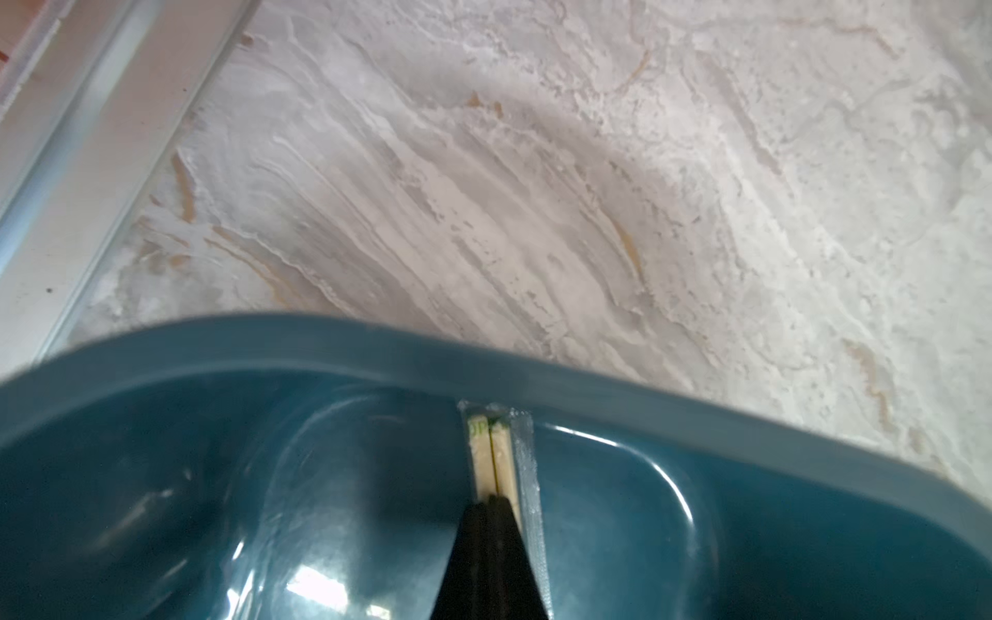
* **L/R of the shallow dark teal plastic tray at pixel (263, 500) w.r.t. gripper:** Left
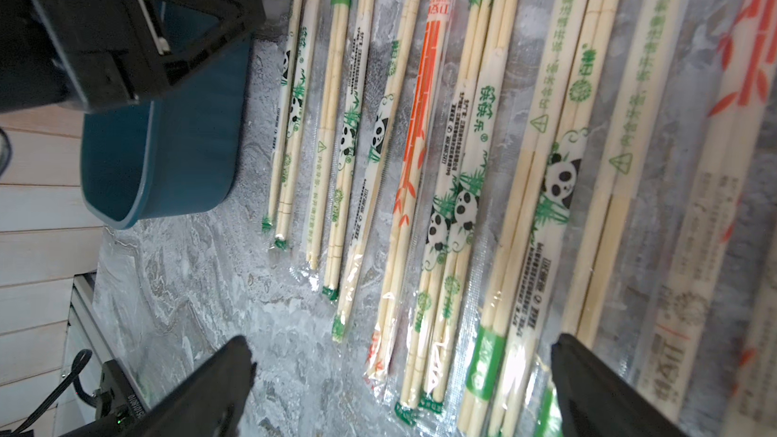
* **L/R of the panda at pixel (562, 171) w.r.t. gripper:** Right
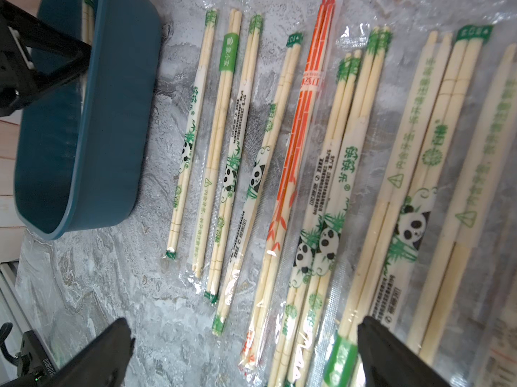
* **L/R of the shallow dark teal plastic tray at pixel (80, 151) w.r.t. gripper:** Left
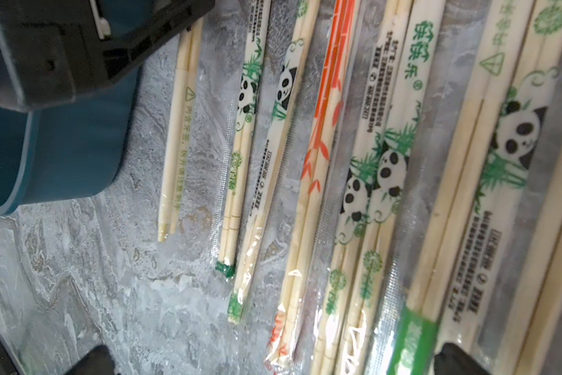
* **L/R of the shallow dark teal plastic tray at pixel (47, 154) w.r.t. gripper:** Left
